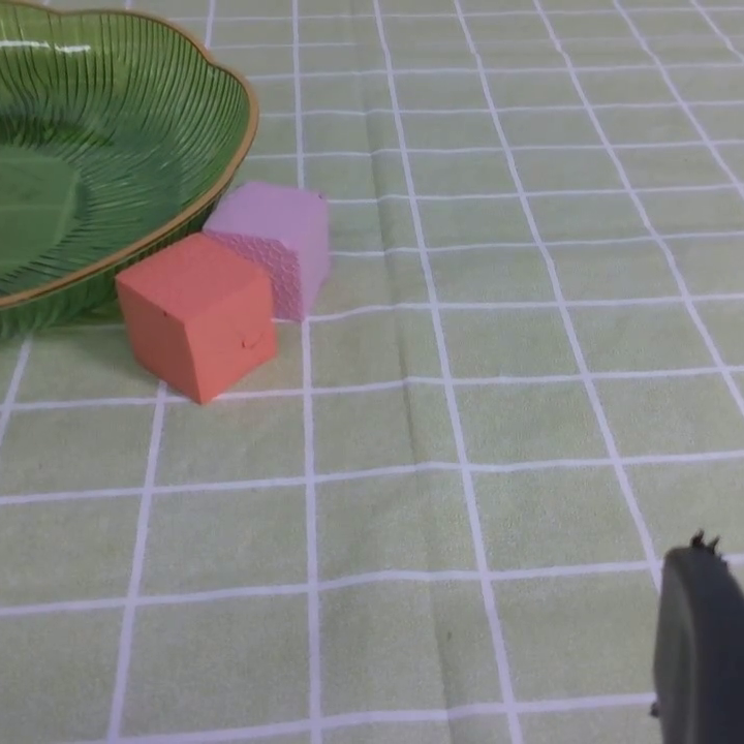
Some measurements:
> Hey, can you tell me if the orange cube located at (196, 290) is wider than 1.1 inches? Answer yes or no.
Yes
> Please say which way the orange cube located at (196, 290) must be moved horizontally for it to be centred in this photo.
right
